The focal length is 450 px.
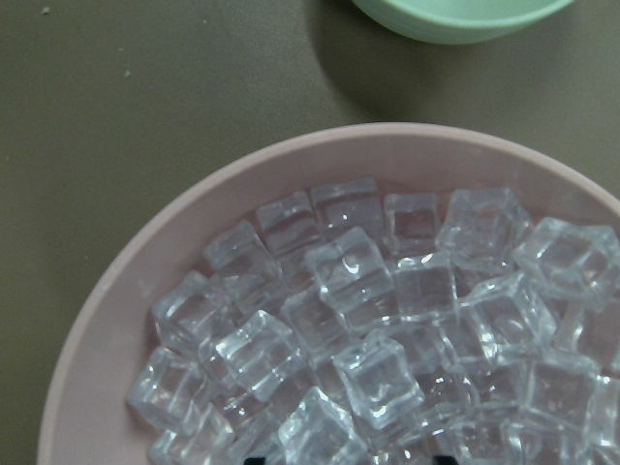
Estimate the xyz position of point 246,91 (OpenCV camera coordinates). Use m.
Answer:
(-0.033, -0.070, 0.226)

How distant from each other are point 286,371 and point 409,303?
0.053 m

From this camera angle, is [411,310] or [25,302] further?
[25,302]

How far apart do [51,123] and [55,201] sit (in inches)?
1.53

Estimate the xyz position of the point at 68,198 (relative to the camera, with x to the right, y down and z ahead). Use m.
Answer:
(-0.121, -0.016, 0.222)

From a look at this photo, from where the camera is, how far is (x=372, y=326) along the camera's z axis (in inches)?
6.65

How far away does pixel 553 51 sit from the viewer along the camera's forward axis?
9.05 inches

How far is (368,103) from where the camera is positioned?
22.7 centimetres

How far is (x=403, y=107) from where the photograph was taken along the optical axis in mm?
227

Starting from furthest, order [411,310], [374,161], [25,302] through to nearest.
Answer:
[25,302]
[411,310]
[374,161]

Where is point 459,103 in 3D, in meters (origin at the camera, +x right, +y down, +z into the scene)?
(0.075, -0.065, 0.228)

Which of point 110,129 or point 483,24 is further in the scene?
point 110,129

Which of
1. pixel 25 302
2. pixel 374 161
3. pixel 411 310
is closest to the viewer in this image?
pixel 374 161

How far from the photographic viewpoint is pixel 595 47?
230 millimetres

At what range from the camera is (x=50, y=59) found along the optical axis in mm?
224

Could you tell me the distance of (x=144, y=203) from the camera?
0.731 feet

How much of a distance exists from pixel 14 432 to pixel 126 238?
10.9 centimetres

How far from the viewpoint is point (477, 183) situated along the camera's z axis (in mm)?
151

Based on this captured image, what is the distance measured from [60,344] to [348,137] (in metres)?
0.183

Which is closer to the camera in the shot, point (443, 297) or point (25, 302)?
point (443, 297)

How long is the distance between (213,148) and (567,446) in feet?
0.631

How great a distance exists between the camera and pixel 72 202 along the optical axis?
0.222m

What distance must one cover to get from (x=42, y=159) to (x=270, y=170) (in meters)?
0.152
